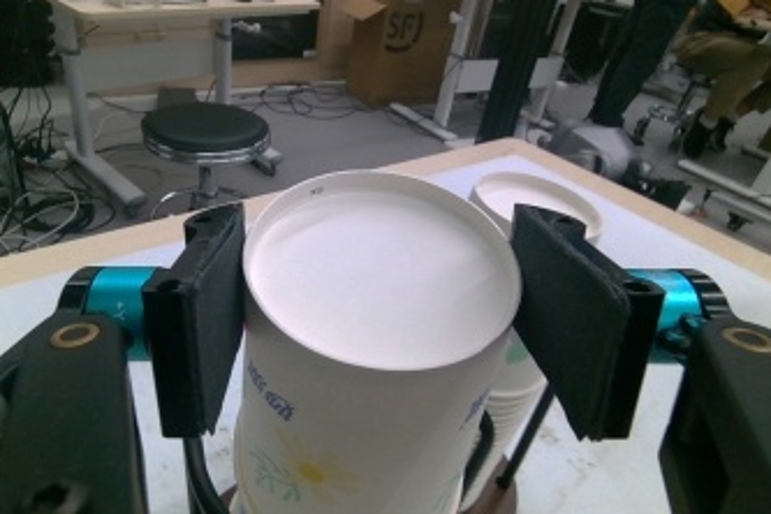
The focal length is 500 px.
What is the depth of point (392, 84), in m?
2.749
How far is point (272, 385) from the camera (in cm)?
8.7
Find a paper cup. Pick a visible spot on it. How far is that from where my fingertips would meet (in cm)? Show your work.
Where the fingertips would meet: pixel (376, 269), depth ≈ 11.4 cm
Paper cup: pixel (383, 276), depth ≈ 9.2 cm
Ahead = object depth − fingertip depth = 9.2 − 11.4 = -2.2 cm
Right of the fingertips ≈ -0.1 cm
Down from the fingertips ≈ 0.0 cm
Straight-line distance = √(ahead² + right² + down²) = √((-2.2)² + (-0.1)² + 0.0²) = 2.2 cm
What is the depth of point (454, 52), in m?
2.333
